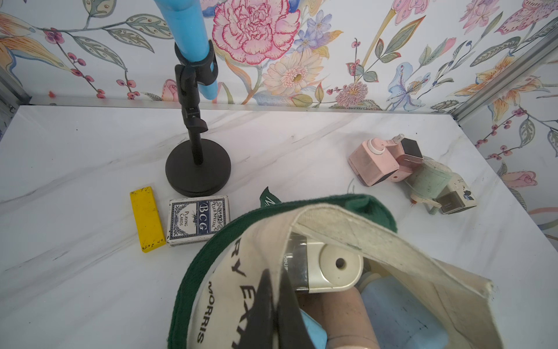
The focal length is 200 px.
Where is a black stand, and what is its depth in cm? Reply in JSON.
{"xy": [198, 161], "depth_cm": 33.7}
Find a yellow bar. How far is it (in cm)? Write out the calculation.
Location: (144, 206)
Endpoints: (138, 189), (154, 248)
Size in the image = sqrt((154 - 138)**2 + (248 - 189)**2) = 61 px
Actual size ~ 9.1 cm
Distance from the camera = focal length * actual size / size in the image = 200 * 9.1 / 61 = 29.8 cm
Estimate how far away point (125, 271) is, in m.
0.266
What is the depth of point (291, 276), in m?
0.122
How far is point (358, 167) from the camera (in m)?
0.418
